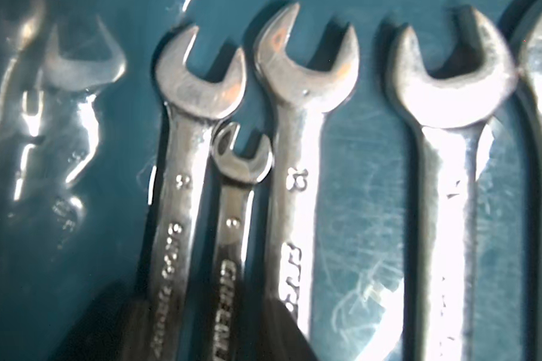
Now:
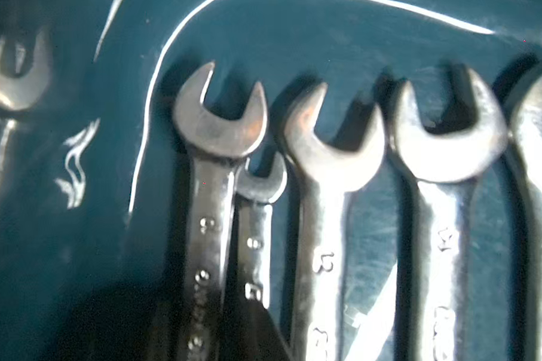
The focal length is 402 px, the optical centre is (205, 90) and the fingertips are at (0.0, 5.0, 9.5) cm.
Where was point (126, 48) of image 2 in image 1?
[151, 0]
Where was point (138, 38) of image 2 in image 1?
out of view
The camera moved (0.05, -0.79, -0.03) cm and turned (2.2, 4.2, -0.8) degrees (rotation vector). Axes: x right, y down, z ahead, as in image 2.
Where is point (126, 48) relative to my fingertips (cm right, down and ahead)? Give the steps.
In image 1: (151, 0)
Lens distortion: small, but non-square pixels can throw off triangulation
Depth ≈ 8.8 cm
Right of the camera = (x − centre x) × depth / focal length = (126 − 205) × 8.8 / 402 = -1.7 cm
Down from the camera = (y − centre y) × depth / focal length = (48 − 90) × 8.8 / 402 = -0.9 cm
From the fingertips = (right, down, depth) − fingertips = (-1.7, -0.9, 8.8) − (0.0, 5.0, 9.5) = (-1.7, -5.9, -0.7) cm
Between the fingers? no
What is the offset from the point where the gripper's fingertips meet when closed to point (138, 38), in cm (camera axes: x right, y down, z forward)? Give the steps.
In image 1: out of view, so can't triangulate
Depth ≈ 8.9 cm
Right of the camera = (x − centre x) × depth / focal length = (138 − 205) × 8.9 / 402 = -1.5 cm
Down from the camera = (y − centre y) × depth / focal length = (38 − 90) × 8.9 / 402 = -1.2 cm
From the fingertips = (right, down, depth) − fingertips = (-1.5, -1.2, 8.9) − (0.0, 5.0, 9.5) = (-1.5, -6.2, -0.6) cm
Between the fingers? no
